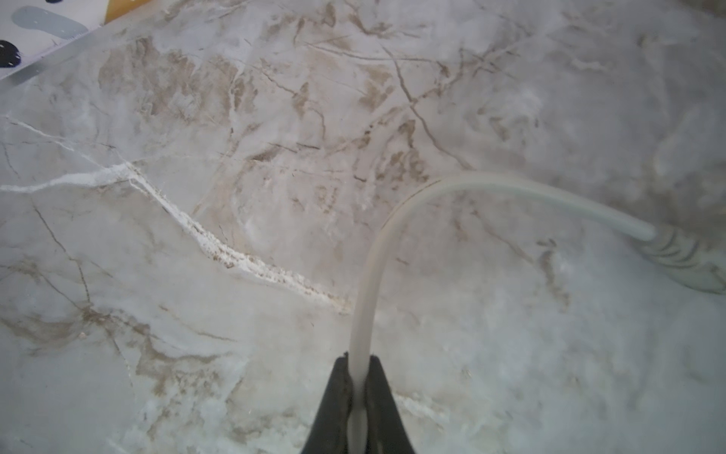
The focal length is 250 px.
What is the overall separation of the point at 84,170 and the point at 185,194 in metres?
0.093

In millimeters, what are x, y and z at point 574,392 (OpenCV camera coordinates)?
(110, 79, 129)

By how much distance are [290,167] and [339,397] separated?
0.132 metres

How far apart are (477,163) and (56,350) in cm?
30.9

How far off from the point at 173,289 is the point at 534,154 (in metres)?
0.239

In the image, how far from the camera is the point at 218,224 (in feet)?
0.563

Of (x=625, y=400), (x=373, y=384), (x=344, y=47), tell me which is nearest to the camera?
(x=373, y=384)

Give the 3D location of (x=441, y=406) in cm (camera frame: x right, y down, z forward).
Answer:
(4.5, 9.1, 13.8)

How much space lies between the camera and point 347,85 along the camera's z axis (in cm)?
16.8

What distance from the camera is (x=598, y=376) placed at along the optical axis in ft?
0.420

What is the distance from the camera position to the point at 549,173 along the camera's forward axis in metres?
0.143

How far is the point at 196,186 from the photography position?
0.583ft

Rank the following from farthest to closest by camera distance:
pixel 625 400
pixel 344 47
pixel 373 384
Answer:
pixel 344 47, pixel 625 400, pixel 373 384

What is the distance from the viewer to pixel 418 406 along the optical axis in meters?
0.140

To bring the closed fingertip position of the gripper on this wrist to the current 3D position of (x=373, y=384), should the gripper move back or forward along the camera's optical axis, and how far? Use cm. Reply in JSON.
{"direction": "back", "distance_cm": 1.7}

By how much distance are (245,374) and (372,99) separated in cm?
18.0

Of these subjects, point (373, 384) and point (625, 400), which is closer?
point (373, 384)

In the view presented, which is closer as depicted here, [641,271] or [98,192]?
[641,271]

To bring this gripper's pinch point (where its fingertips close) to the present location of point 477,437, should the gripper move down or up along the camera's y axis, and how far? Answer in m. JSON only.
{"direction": "down", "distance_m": 0.053}

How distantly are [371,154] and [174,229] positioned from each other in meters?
0.144

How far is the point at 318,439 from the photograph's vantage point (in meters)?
0.061

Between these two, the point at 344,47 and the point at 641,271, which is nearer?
the point at 641,271

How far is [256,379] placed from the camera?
156mm

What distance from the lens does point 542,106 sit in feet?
0.483

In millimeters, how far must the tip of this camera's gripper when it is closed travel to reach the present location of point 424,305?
63

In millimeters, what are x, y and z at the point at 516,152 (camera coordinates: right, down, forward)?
(92, -39, 147)

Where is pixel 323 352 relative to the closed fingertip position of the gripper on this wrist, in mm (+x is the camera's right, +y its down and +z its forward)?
(-21, 19, 56)
